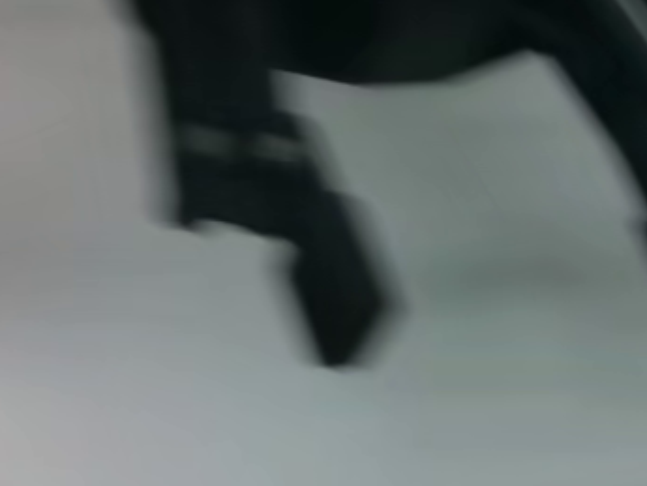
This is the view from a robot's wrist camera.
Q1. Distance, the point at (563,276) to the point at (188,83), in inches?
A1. 8.4

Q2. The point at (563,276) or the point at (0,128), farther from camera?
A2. point at (0,128)

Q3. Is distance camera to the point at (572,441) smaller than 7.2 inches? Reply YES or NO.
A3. NO.

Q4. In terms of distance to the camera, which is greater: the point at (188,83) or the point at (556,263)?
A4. point at (556,263)

